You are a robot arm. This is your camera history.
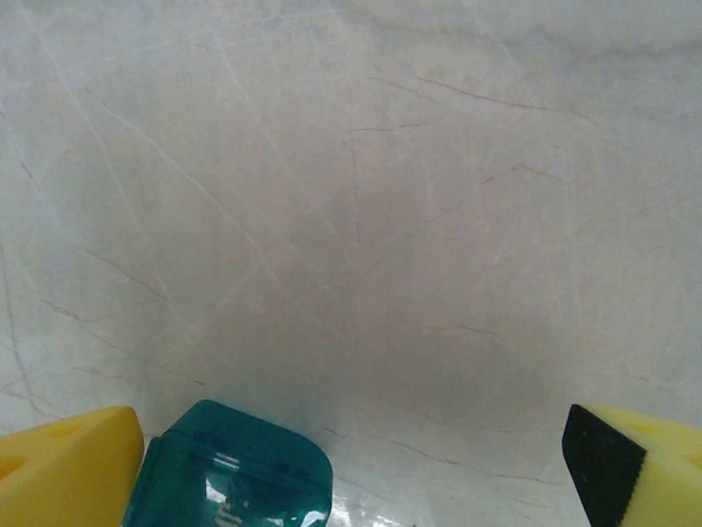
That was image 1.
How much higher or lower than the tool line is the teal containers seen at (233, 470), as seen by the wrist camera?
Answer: 0.1 inches down
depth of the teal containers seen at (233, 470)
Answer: 3.4 inches
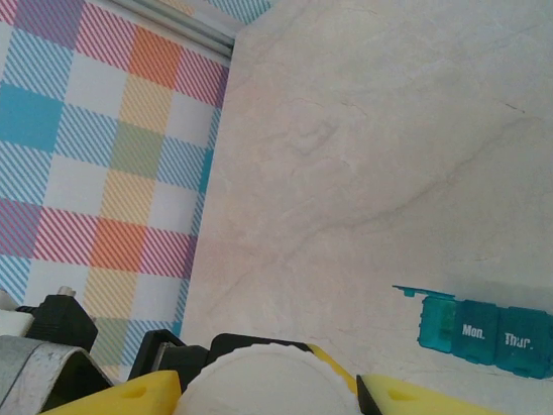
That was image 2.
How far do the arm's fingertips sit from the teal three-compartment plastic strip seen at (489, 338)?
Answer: 8.6 inches
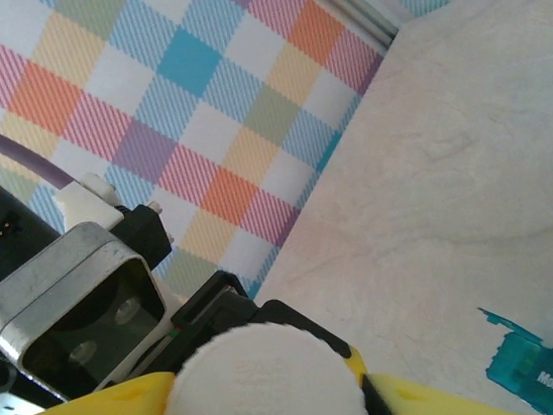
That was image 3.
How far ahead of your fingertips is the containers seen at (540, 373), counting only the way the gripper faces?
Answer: 4.9 inches
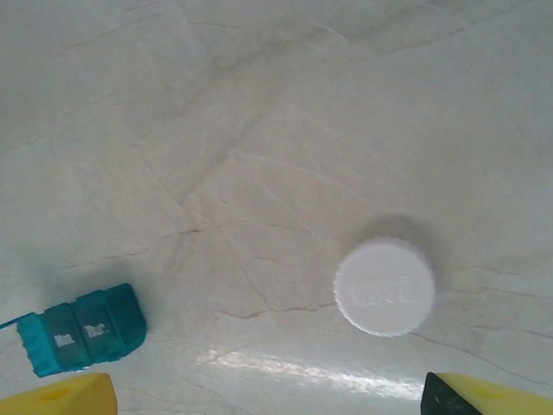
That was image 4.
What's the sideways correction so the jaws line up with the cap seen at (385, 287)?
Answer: 1.9 inches to the right
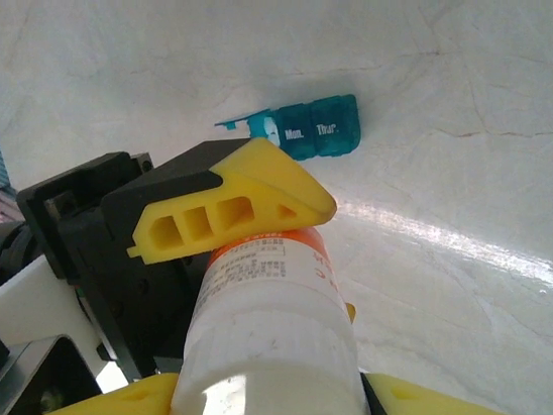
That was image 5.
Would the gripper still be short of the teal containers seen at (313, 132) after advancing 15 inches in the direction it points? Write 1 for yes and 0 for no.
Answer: 0
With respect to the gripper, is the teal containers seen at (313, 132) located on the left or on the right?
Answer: Right
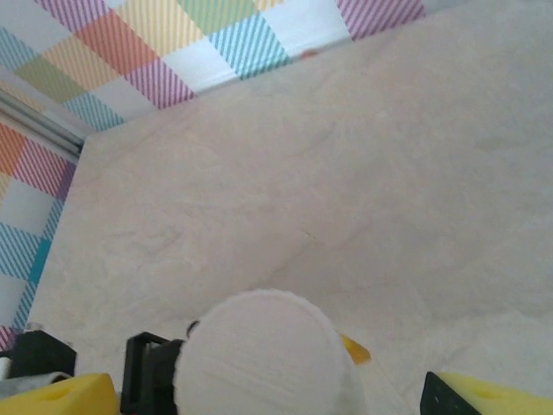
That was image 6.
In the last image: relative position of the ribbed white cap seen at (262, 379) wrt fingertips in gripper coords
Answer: 0.1 inches to the left; 0.3 inches up; 0.1 inches back
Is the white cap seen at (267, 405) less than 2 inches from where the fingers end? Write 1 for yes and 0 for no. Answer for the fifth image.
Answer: 1
